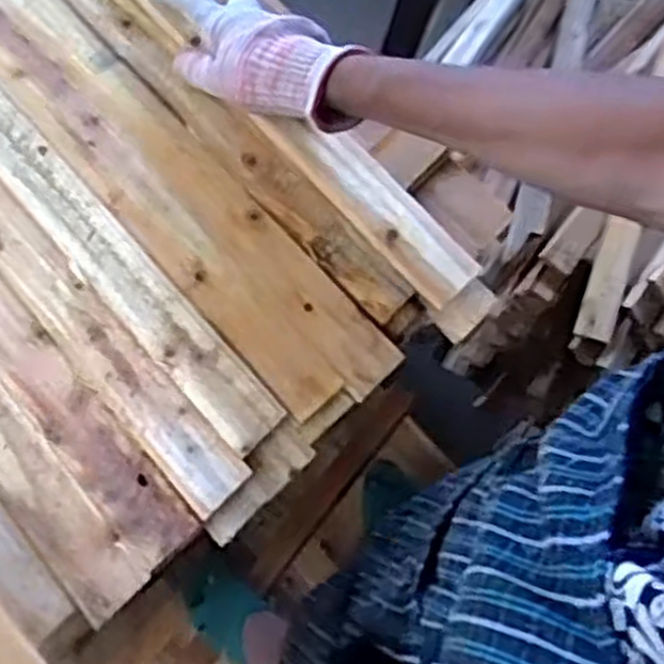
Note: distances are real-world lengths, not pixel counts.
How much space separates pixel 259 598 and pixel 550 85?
3.547ft

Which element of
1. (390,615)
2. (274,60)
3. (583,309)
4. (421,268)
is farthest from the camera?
(583,309)

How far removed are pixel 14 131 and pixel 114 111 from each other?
2.92 inches

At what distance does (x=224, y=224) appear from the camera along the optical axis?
0.576 metres

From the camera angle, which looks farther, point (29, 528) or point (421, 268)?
point (421, 268)

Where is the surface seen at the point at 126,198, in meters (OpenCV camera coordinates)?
(-0.146, -0.095, 0.568)

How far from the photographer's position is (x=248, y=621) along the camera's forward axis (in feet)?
4.467

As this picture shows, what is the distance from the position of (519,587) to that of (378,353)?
22.4 centimetres

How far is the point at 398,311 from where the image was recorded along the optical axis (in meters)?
0.588

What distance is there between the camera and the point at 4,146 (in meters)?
0.560

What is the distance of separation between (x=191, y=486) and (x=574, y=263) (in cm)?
79.8

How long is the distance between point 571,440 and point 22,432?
0.327 meters

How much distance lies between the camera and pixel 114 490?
1.750 ft

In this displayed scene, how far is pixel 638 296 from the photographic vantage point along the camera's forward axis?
1.167 m

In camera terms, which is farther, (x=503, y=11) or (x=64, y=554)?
(x=503, y=11)

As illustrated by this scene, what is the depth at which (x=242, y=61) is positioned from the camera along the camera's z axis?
1.712ft

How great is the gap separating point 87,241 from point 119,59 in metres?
0.146

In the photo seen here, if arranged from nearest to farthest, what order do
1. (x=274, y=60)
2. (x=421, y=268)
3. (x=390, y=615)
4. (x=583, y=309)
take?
(x=274, y=60) < (x=421, y=268) < (x=390, y=615) < (x=583, y=309)

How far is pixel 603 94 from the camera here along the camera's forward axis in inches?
18.08

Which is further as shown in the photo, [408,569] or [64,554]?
[408,569]

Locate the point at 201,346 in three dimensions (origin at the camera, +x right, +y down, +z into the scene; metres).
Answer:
(-0.088, 0.007, 0.557)

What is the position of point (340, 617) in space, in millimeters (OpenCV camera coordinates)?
(1, 227, 755)

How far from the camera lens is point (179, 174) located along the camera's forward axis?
1.903ft
